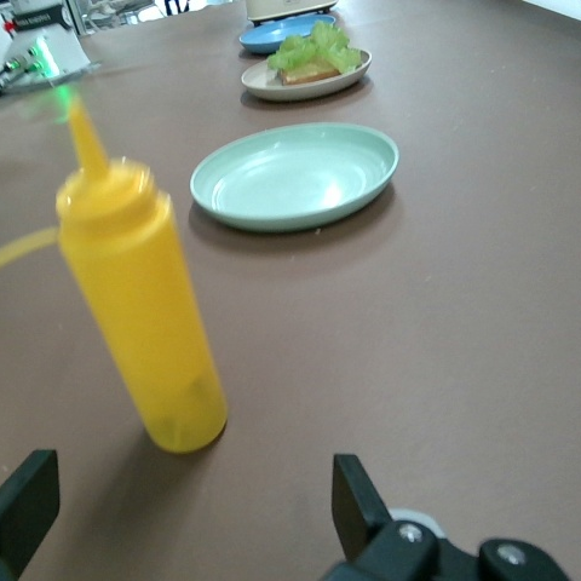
> Along the gripper's forward direction, how far do the fingertips have left to the yellow squeeze bottle at (119,239) (centimetres)? Return JSON.
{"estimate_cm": 1.7}
> In the end effector's frame, what displacement reaches the mint green plate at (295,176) (centimetres)? Return JSON. Positive means right and down and forward.
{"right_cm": 8.0, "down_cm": -14.0, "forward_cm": 32.4}
> Quick one: lateral offset from the jaws to the yellow squeeze bottle at (119,239) (centimetres)? Return JSON. Count right as positive.
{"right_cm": -3.0}
